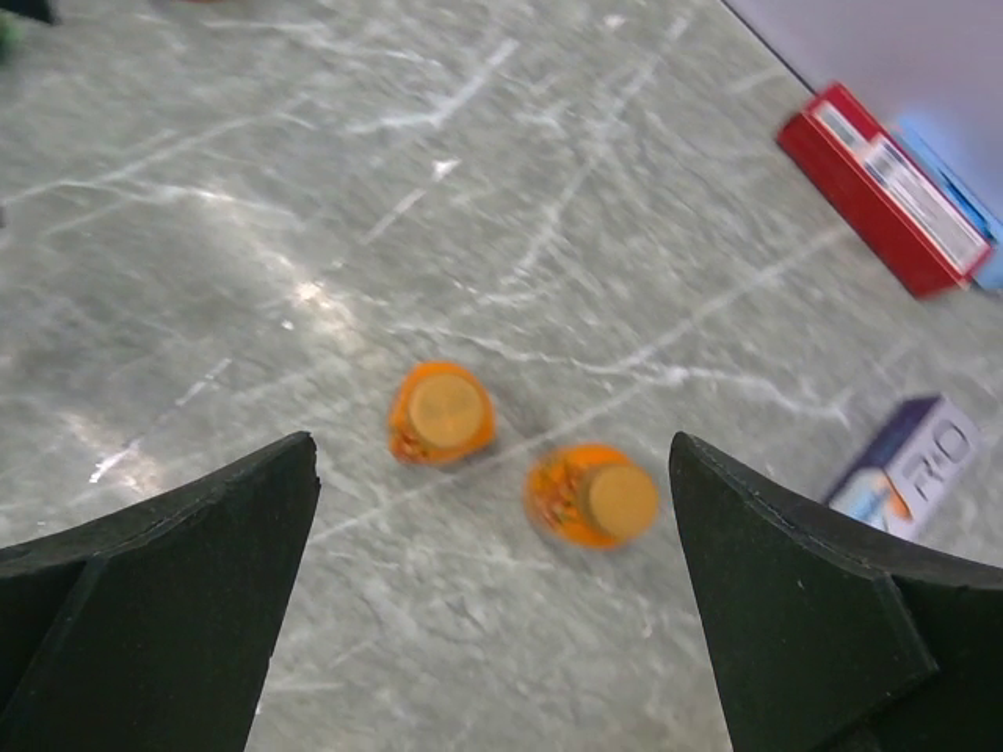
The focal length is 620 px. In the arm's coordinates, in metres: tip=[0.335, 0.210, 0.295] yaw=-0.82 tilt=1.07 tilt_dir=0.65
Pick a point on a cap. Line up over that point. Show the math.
Cap: at (447, 406)
Going straight down, the gripper lands at: (436, 472)
Error right in the picture ≈ 0.000 m
Error up in the picture ≈ 0.030 m
Picture right, in the arm's axes = (cos(yaw), sin(yaw)) = (cos(-0.82), sin(-0.82)) = (0.682, -0.731)
Picture up, in the arm's axes = (-sin(yaw), cos(yaw)) = (0.731, 0.682)
Move = error right × picture right + error up × picture up = 0.000 × (0.682, -0.731) + 0.030 × (0.731, 0.682) = (0.022, 0.020) m
New position = tip + move = (0.335, 0.210) + (0.022, 0.020) = (0.357, 0.230) m
Length of the move = √(0.022² + 0.020²) = 0.030 m
Lined up before the move (within 0.02 m)? 0.030 ≥ 0.02, so no
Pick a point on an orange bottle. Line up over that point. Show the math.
Orange bottle: at (590, 494)
Going straight down, the gripper lands at: (436, 472)
Error right in the picture ≈ 0.075 m
Error up in the picture ≈ -0.014 m
Picture right, in the arm's axes = (cos(yaw), sin(yaw)) = (cos(-0.82), sin(-0.82)) = (0.682, -0.731)
Picture up, in the arm's axes = (-sin(yaw), cos(yaw)) = (0.731, 0.682)
Move = error right × picture right + error up × picture up = 0.075 × (0.682, -0.731) + (-0.014) × (0.731, 0.682) = (0.041, -0.064) m
New position = tip + move = (0.335, 0.210) + (0.041, -0.064) = (0.376, 0.146) m
Length of the move = √(0.041² + (-0.064)²) = 0.076 m
Lined up before the move (within 0.02 m)? 0.076 ≥ 0.02, so no
